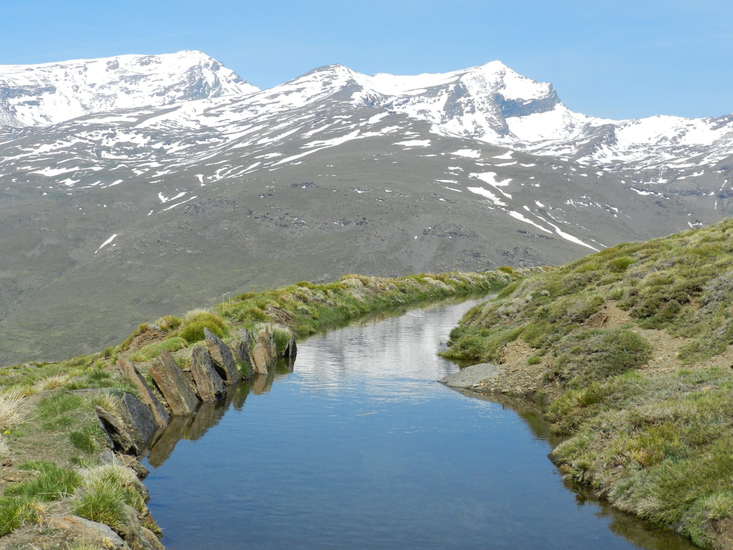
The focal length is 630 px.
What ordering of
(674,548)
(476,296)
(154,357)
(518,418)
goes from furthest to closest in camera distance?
(476,296), (154,357), (518,418), (674,548)

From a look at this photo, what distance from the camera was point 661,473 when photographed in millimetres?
11789

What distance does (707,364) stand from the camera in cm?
1722

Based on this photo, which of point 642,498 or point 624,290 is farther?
point 624,290

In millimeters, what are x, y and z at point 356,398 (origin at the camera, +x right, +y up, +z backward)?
(-314, -3937, -20062)

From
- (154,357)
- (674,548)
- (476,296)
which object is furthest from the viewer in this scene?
(476,296)

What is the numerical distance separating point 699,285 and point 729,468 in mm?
12717

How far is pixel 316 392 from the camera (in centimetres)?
2106

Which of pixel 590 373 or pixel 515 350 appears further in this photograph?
pixel 515 350

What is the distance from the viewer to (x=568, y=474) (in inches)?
533

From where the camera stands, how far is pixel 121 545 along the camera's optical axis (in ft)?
29.3

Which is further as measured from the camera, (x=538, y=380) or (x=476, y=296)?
(x=476, y=296)

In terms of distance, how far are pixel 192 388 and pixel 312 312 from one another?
784 inches

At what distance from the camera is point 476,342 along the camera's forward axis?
27359 mm

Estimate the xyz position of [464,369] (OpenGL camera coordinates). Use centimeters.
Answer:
(359, -347, -2306)

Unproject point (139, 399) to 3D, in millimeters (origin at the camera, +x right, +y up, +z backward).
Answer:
(-6109, -3350, -16875)

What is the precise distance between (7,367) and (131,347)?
11273mm

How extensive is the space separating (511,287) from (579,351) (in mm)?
17226

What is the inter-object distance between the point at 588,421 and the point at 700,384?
2798mm

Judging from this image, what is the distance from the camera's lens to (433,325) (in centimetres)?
3775

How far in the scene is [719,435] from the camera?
12266 mm

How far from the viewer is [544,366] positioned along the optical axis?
21.2m

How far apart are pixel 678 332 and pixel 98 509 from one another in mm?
17543
